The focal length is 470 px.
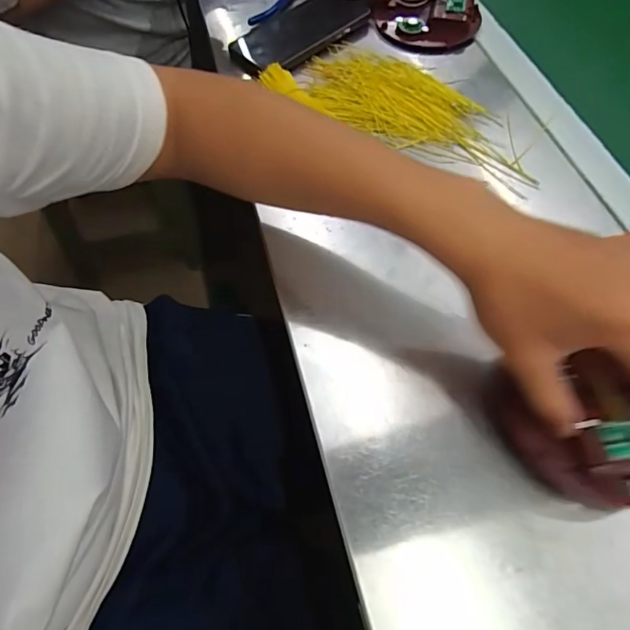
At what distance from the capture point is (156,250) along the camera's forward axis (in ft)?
3.741

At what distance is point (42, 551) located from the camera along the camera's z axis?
30.2 cm

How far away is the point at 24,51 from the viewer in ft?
0.755

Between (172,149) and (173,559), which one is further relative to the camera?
(173,559)

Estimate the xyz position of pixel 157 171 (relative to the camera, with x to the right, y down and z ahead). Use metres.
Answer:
(-0.125, -0.114, 0.358)

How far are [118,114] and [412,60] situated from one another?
392 millimetres

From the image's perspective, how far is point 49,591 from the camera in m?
0.308

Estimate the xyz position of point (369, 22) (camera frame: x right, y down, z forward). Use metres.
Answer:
(0.065, -0.352, 0.547)

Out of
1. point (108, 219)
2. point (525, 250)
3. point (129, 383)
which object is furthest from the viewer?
point (108, 219)

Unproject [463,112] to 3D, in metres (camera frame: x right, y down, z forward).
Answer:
(0.151, -0.209, 0.481)

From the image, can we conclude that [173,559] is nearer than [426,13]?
Yes

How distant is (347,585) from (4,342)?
38.1 cm

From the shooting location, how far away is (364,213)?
30.8cm

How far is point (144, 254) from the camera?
1133 mm

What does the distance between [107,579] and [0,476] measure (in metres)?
0.155

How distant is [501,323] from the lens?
0.273 m

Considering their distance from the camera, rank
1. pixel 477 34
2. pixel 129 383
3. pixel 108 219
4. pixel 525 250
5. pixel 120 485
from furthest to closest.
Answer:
1. pixel 108 219
2. pixel 477 34
3. pixel 129 383
4. pixel 120 485
5. pixel 525 250

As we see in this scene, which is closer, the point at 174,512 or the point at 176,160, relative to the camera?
the point at 176,160

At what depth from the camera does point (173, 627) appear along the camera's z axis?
17.69 inches

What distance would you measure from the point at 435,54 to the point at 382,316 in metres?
0.322

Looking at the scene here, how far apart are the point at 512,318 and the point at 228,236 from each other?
0.894 m

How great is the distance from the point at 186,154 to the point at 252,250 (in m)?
0.753

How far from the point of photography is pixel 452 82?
51.9 centimetres
